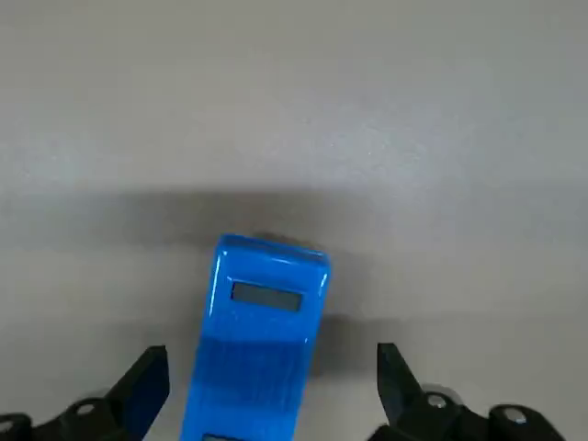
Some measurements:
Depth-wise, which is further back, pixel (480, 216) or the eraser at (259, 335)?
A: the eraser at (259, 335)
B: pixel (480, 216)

B

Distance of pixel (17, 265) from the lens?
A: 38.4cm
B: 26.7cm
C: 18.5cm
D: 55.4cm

C

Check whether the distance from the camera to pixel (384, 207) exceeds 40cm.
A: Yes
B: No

B

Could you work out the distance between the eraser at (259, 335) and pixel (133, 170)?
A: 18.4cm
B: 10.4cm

B

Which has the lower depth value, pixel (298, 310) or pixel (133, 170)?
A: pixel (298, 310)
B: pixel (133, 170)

A

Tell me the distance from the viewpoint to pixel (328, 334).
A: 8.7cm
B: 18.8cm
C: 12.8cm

B

